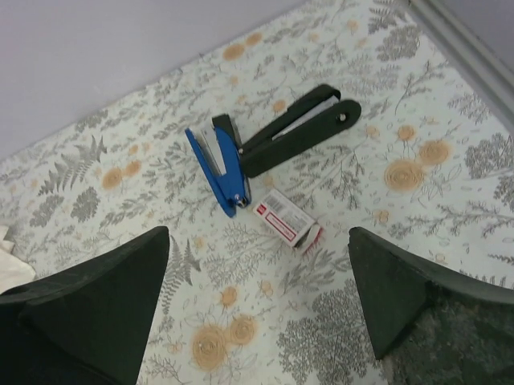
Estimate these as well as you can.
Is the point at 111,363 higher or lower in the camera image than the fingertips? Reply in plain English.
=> The point at 111,363 is lower in the camera image.
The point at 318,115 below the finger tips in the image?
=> No.
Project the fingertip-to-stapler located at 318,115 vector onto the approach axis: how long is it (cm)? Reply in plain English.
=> Approximately 22.9 cm.
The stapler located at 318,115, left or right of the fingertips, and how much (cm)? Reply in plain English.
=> 6.9 cm right.
